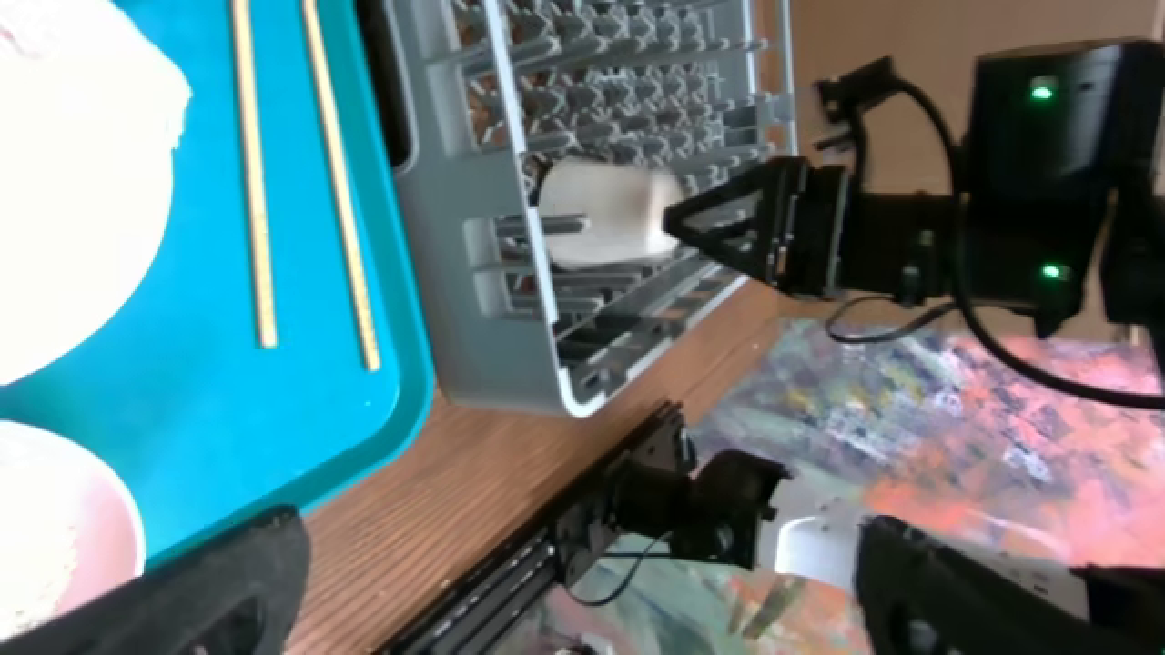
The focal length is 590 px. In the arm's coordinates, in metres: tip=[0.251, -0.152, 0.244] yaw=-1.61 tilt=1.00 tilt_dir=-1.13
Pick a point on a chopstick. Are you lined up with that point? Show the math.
Chopstick: at (330, 117)
Where the gripper would land, going straight down: (85, 383)
Gap right in the image ~ 0.108 m
Gap up in the image ~ 0.133 m
Image right, in the arm's axes = (cos(yaw), sin(yaw)) = (cos(-1.61), sin(-1.61)) = (-0.039, -0.999)
Image up, in the arm's axes = (-sin(yaw), cos(yaw)) = (0.999, -0.039)
Move = gap right * image right + gap up * image up = 0.108 * (-0.039, -0.999) + 0.133 * (0.999, -0.039) = (0.129, -0.113) m
Goal = tip + move = (0.251, -0.152) + (0.129, -0.113) = (0.380, -0.265) m
Distance to move = sqrt(0.129**2 + (-0.113)**2) = 0.171 m
Lined up (within 0.02 m)? 0.171 >= 0.02, so no
